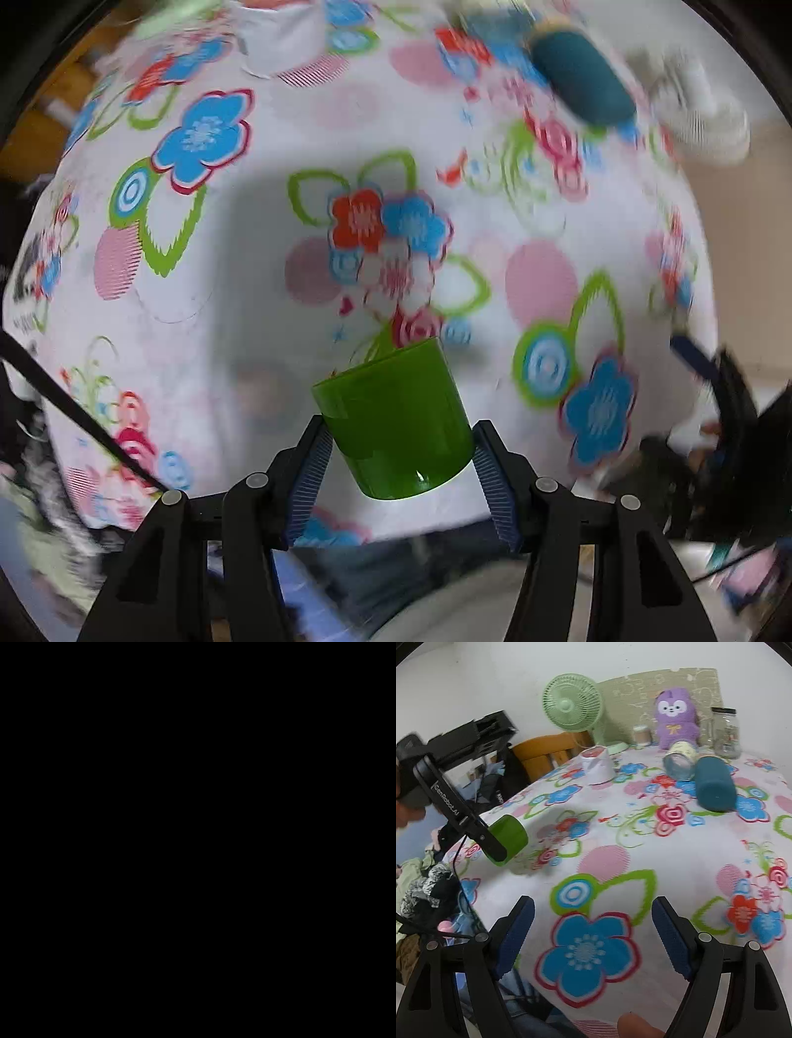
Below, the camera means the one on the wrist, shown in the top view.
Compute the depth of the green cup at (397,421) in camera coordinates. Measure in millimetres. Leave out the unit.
91
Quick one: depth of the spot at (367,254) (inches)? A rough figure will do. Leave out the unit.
6
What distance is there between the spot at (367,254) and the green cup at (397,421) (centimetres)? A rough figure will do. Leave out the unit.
10
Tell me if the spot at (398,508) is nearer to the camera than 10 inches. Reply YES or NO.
YES
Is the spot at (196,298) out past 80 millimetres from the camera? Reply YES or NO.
YES
